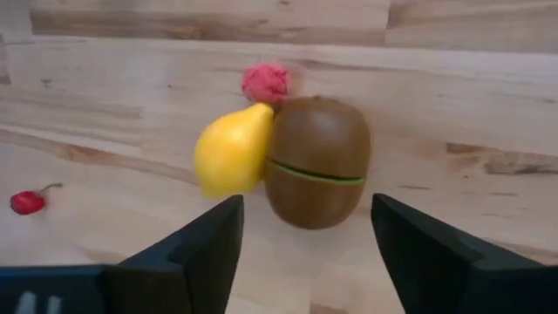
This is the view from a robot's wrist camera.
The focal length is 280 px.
Question: Does a tool sliding straight from the brown kiwi to the yellow lemon move toward the image's left edge?
(A) no
(B) yes
Answer: (B) yes

Question: Approaching the yellow lemon to sweep it apart from the brown kiwi: come at it from the left or right, in camera terms?
(A) right
(B) left
Answer: (A) right

Question: Taking the top-left corner as the origin, which would have the maximum y pixel coordinate, the yellow lemon or the pink raspberry?
(A) the pink raspberry
(B) the yellow lemon
Answer: (B) the yellow lemon

